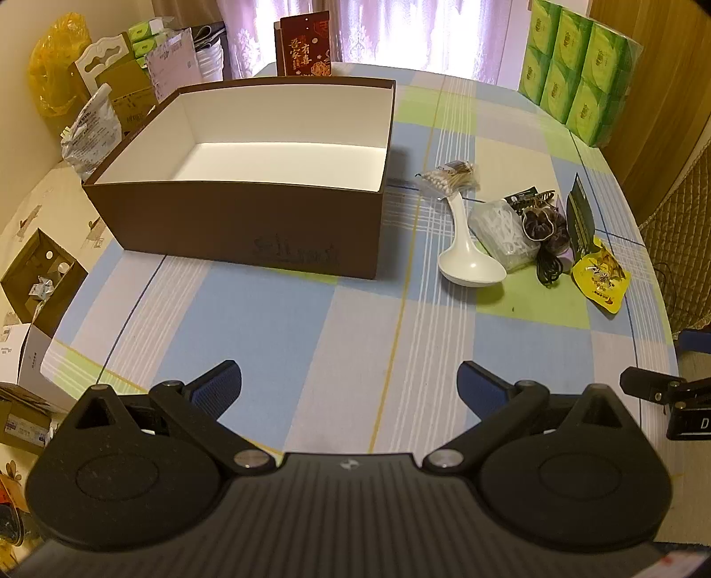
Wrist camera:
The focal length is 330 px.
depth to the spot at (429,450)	24.7 centimeters
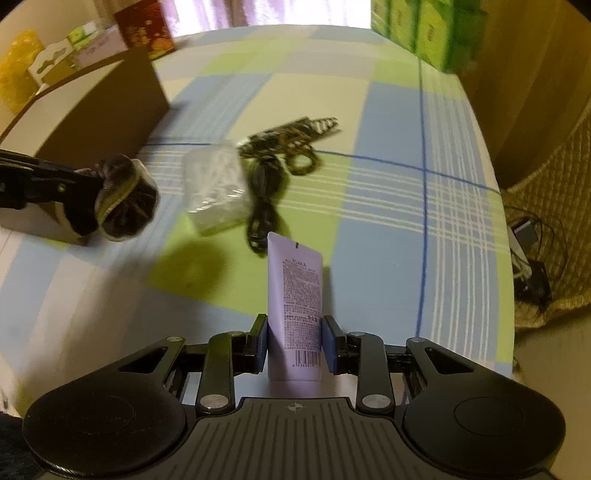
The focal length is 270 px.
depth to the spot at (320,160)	26.7 centimeters
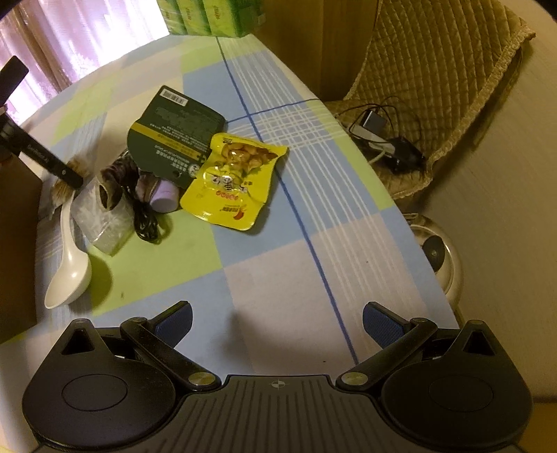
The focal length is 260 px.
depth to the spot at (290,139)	28.0 centimeters
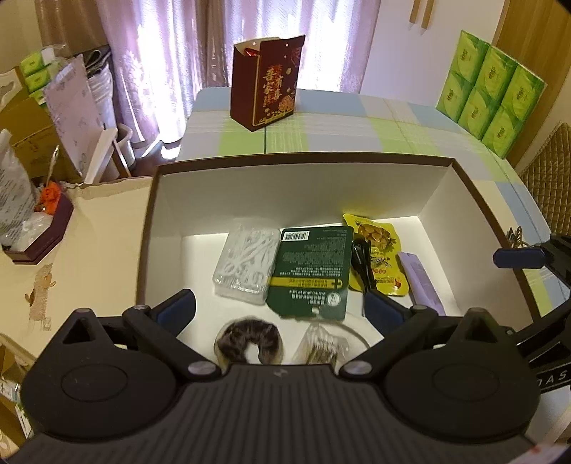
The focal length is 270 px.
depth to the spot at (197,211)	28.0 centimeters
